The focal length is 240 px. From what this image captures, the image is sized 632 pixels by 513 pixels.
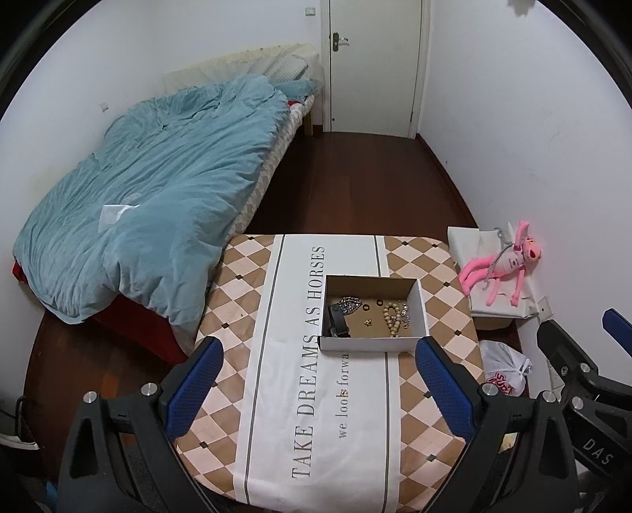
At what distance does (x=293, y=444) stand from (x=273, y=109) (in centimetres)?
124.8

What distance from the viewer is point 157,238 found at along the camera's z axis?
0.400 m

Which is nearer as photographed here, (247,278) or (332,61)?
(247,278)

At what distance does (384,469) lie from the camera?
0.909ft

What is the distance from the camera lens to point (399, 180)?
1.563m

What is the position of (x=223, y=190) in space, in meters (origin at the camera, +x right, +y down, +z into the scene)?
(-0.237, -0.196, 0.555)

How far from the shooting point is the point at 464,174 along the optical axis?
4.110 ft

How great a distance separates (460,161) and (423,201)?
0.401m

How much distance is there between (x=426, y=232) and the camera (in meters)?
1.243

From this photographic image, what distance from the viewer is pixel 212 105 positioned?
1.263m

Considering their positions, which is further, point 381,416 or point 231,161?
point 231,161

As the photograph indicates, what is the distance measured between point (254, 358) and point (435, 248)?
487 mm

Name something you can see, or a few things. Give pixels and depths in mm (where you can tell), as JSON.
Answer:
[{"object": "cardboard box", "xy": [371, 342], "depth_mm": 370}, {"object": "bead bracelet", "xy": [392, 320]}, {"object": "black strap", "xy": [337, 323], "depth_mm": 395}, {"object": "table", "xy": [277, 414], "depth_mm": 344}]

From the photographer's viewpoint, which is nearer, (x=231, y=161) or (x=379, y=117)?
(x=231, y=161)

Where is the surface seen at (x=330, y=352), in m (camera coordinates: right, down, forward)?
(0.022, 0.150, 0.412)

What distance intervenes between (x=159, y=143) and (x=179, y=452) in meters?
1.277

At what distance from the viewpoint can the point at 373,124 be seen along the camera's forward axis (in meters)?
2.002

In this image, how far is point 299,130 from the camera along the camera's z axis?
6.936ft
